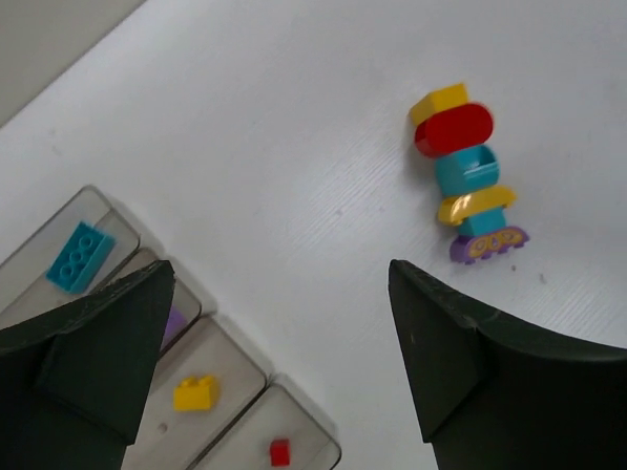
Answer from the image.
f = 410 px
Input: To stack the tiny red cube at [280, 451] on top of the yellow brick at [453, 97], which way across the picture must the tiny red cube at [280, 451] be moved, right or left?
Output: Right
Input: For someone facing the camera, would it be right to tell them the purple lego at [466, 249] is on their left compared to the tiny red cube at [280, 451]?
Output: Yes
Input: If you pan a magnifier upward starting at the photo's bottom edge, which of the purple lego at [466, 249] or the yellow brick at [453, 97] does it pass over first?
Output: The purple lego
